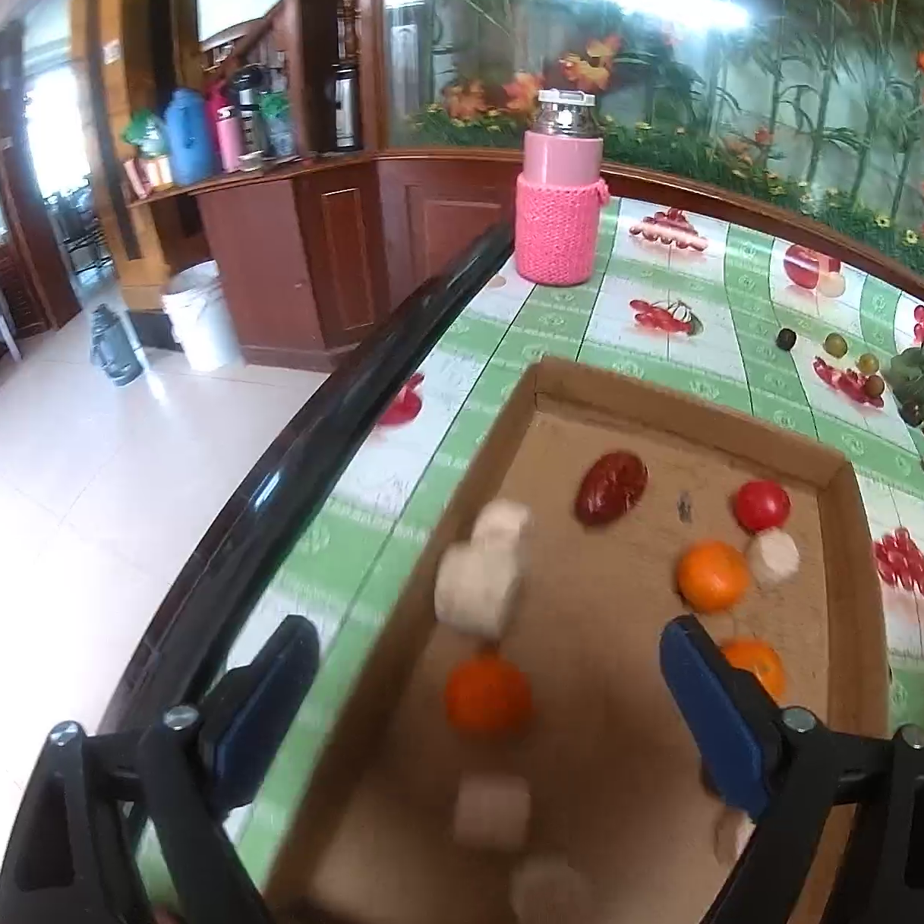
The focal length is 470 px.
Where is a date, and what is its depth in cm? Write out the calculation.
Pixel: (611, 488)
Edge pixels: (588, 468), (629, 510)
Span in pixels = √((629 − 588)² + (510 − 468)²) = 59 px
True span ≈ 2.8 cm
Distance from the camera = focal length × true span ÷ span in pixels = 470 × 2.8 ÷ 59 = 22.3 cm
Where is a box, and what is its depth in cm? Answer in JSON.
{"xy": [852, 499], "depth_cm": 20.3}
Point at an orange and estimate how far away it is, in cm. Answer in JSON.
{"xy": [488, 698], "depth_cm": 14.9}
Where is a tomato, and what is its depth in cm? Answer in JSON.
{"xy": [763, 505], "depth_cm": 20.7}
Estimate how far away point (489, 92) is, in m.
0.881
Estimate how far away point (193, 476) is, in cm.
120.2
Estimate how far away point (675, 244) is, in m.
0.461
